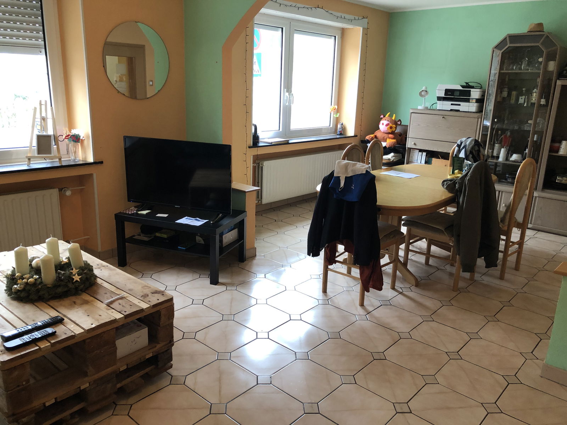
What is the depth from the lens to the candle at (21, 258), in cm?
239.8
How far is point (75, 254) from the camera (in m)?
2.48
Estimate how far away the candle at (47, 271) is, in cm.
229.7
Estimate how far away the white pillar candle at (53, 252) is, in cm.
254.7
